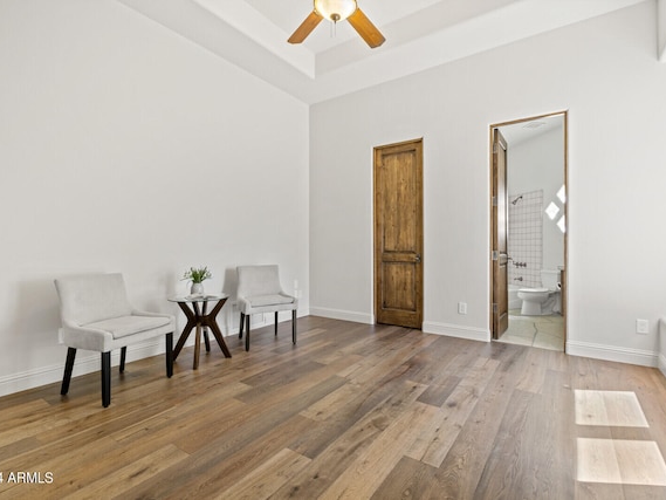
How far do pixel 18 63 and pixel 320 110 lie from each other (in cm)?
339

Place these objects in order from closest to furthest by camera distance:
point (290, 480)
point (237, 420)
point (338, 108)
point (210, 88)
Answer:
point (290, 480) < point (237, 420) < point (210, 88) < point (338, 108)

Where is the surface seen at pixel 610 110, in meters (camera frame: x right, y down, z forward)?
(2.53, -1.27, 3.11)

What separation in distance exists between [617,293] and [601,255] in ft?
1.18

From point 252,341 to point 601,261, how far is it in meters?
3.56

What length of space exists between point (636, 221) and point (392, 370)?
2.52 m

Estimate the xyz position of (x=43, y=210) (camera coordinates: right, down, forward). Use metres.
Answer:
(-2.21, -0.30, 2.77)

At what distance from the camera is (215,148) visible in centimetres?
399

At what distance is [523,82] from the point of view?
3548 millimetres

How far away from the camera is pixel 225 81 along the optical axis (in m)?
4.08

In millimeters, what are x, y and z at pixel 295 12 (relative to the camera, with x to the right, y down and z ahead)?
(-389, -2498, 3706)

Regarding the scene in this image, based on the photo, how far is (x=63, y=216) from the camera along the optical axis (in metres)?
2.87

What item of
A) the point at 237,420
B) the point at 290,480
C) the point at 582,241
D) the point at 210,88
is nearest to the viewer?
the point at 290,480

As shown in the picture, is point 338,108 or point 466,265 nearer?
point 466,265

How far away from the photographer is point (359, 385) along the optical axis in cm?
268

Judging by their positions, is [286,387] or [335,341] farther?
[335,341]

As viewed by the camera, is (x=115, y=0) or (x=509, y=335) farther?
(x=509, y=335)

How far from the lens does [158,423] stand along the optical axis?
2163 millimetres

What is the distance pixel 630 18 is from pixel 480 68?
4.21 ft

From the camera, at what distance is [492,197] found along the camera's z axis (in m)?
3.80

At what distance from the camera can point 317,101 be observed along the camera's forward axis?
517cm

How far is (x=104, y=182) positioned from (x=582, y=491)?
12.5ft

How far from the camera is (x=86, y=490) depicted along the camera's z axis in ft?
5.19
